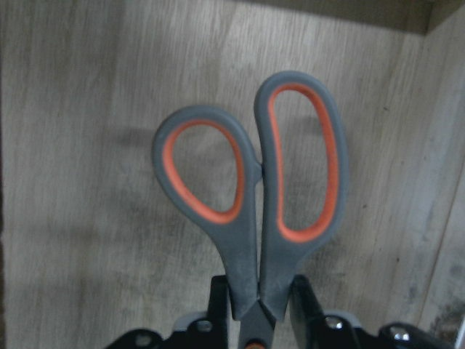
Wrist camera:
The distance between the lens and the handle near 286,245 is 5 inches.
